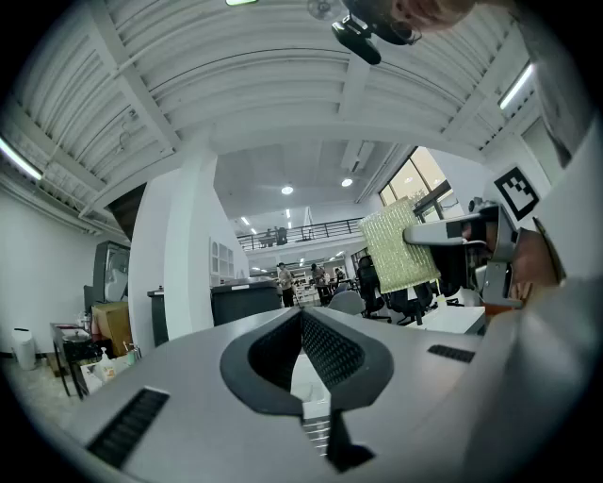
* **the point at (406, 126) depth (from camera) (m):** 1.32
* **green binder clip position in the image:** not visible
* **distance the scrubber at pixel (400, 250) to the point at (261, 241) (m):** 6.80
